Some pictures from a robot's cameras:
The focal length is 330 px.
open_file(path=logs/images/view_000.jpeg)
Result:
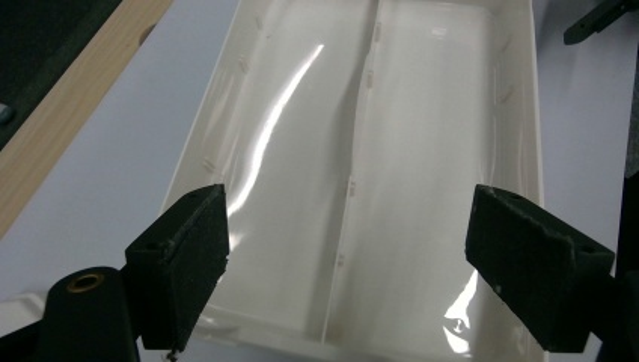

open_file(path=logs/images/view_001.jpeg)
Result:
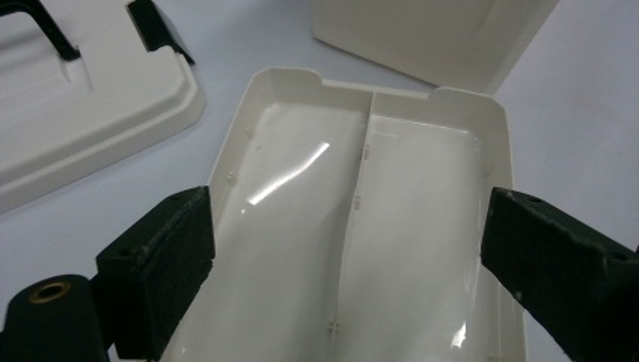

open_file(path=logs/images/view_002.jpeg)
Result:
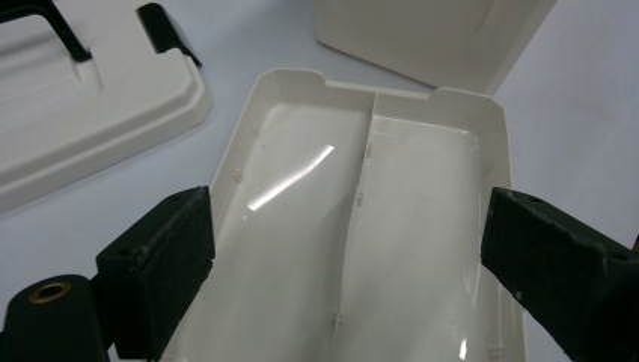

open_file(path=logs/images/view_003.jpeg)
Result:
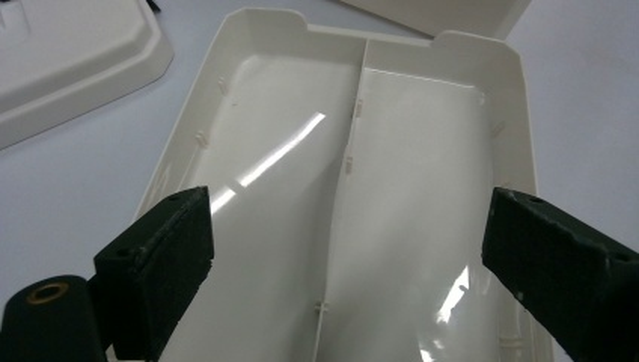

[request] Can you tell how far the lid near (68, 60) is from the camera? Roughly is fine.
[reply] 177 millimeters
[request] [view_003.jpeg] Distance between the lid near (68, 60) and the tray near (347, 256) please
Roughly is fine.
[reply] 183 millimeters
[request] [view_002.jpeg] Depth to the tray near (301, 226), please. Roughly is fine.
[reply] 203 millimeters
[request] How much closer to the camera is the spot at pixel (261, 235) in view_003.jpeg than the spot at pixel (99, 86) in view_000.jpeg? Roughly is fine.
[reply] 215 millimeters
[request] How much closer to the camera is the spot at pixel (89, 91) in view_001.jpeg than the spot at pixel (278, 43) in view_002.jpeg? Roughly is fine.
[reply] 59 millimeters
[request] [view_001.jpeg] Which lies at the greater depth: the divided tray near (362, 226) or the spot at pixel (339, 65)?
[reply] the spot at pixel (339, 65)
